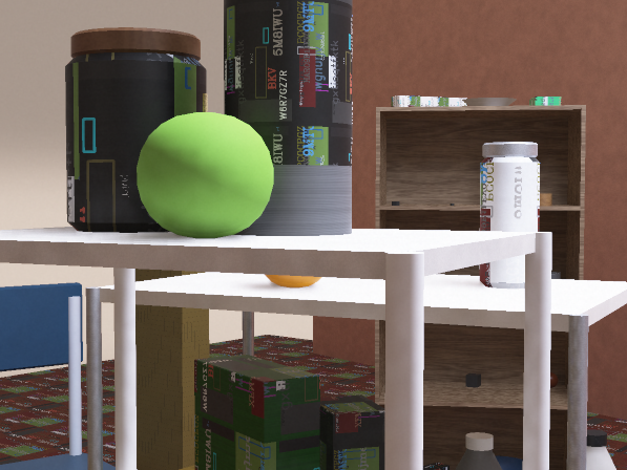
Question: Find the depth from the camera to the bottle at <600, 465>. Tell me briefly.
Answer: The depth of the bottle at <600, 465> is 114.7 cm.

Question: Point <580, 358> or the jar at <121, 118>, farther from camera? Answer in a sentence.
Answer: When point <580, 358> and the jar at <121, 118> are compared by camera distance, the farther is point <580, 358>.

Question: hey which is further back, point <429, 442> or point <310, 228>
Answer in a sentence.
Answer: Ranking point <429, 442> and point <310, 228> by depth, the farther comes out as point <429, 442>.

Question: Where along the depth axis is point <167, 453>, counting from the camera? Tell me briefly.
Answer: The range from the camera to point <167, 453> is 216.8 cm.

